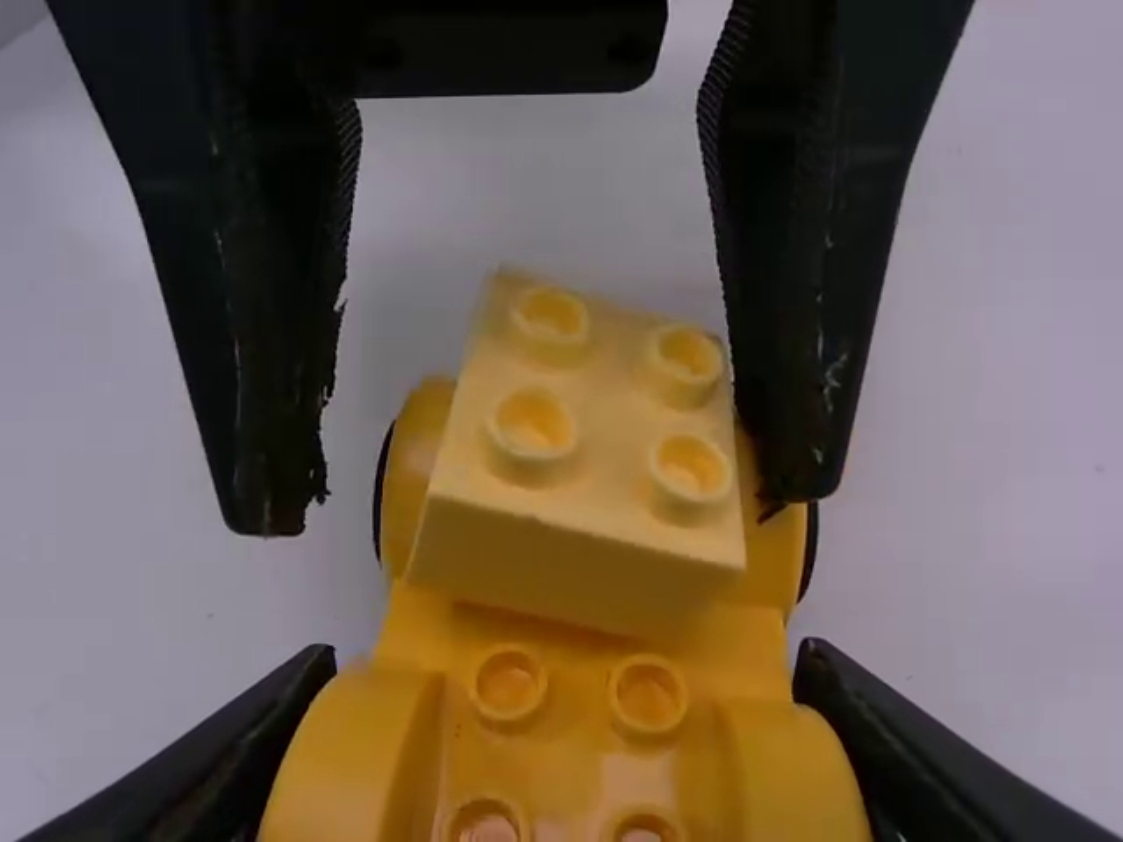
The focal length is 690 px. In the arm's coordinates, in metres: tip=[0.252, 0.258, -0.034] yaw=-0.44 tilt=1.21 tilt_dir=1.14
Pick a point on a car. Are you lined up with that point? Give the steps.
Car: at (579, 739)
Spot straight below the gripper: (568, 681)
Error right in the image ≈ 0.001 m
Error up in the image ≈ -0.013 m
Image right, in the arm's axes = (cos(yaw), sin(yaw)) = (cos(-0.44), sin(-0.44)) = (0.905, -0.426)
Image up, in the arm's axes = (-sin(yaw), cos(yaw)) = (0.426, 0.905)
Move = error right * image right + error up * image up = 0.001 * (0.905, -0.426) + (-0.013) * (0.426, 0.905) = (-0.005, -0.012) m
Target = tip + move = (0.252, 0.258) + (-0.005, -0.012) = (0.247, 0.246) m
Length of the move = sqrt((-0.005)^2 + (-0.012)^2) = 0.013 m
Lined up (within 0.02 m)? 0.013 < 0.02, so yes
